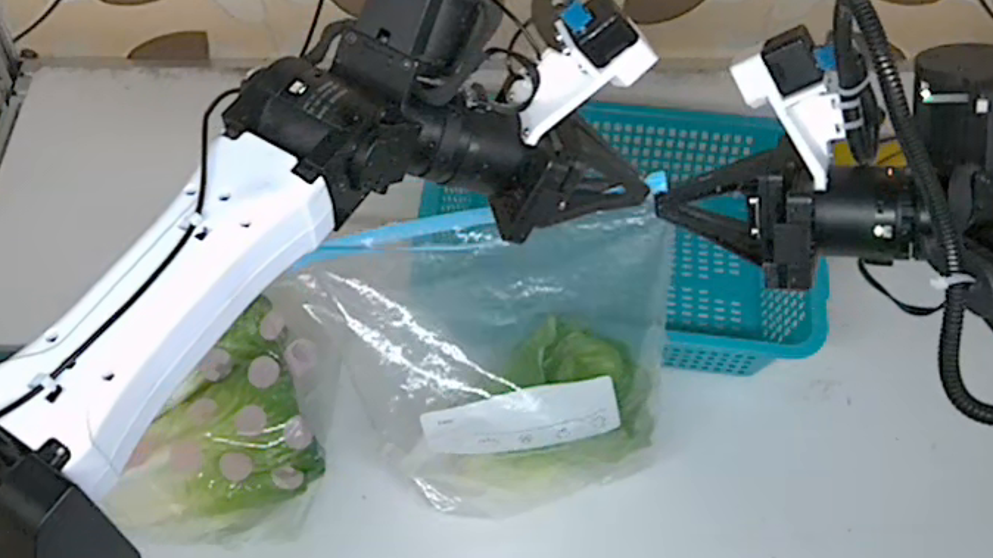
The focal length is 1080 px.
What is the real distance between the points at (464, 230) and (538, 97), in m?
0.141
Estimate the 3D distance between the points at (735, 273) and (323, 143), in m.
0.305
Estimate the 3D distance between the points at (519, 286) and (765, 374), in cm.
34.0
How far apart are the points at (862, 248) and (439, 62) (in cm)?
27.5
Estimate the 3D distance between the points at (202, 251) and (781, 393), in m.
0.635
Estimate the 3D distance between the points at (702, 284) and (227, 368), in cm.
45.4
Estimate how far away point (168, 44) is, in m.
1.250
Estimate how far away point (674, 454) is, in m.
0.945
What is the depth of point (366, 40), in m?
0.595
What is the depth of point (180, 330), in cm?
49.0
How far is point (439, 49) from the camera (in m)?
0.604
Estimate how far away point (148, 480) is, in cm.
84.5
